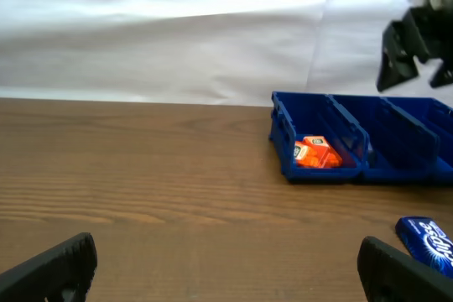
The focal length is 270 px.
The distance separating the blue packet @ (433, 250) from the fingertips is 0.276 meters.
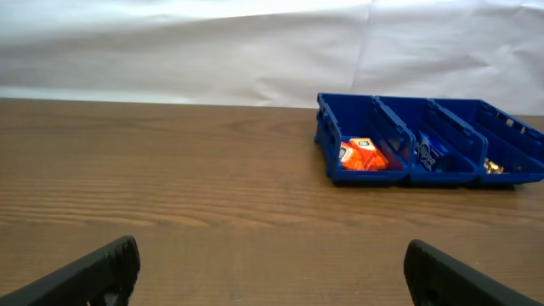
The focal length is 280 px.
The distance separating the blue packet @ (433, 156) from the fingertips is 0.392 meters.
